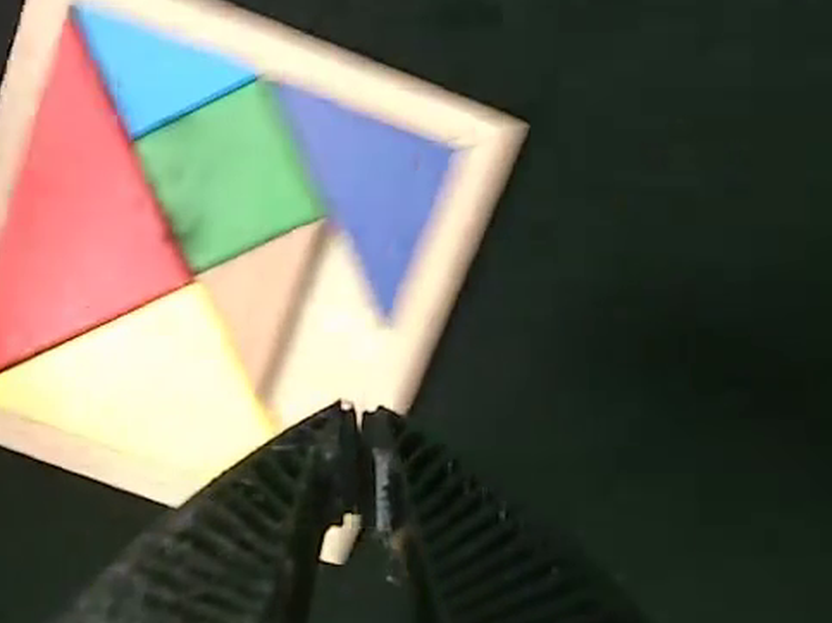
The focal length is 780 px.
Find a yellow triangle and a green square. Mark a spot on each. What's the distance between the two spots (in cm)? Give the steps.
Yellow triangle: at (150, 386), depth ≈ 20.6 cm
Green square: at (223, 167), depth ≈ 19.5 cm
Difference across the image ≈ 5.9 cm
Depth difference = 20.6 − 19.5 = 1.1 cm
Distance = √(difference across the image² + depth difference²) = √(5.9² + 1.1²) = 6.0 cm
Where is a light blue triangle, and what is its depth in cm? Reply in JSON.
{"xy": [157, 76], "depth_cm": 19.2}
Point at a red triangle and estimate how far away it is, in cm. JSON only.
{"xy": [85, 250], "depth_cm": 20.0}
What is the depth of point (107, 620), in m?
0.085
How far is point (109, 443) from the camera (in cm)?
20.9
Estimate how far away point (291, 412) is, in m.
0.206
